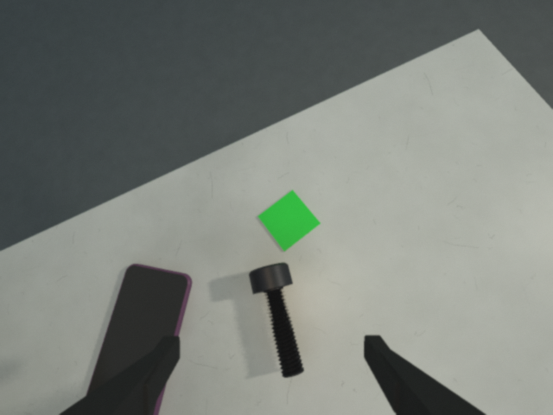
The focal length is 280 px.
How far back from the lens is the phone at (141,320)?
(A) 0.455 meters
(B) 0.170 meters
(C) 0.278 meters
(C)
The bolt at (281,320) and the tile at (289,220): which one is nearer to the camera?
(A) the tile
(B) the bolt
(B)
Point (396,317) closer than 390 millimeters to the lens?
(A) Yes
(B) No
(A)
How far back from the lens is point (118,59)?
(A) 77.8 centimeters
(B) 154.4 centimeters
(B)
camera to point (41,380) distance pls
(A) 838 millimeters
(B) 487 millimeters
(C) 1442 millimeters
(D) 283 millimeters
(D)
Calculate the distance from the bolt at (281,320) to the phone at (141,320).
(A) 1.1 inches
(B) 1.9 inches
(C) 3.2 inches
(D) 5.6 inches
(D)
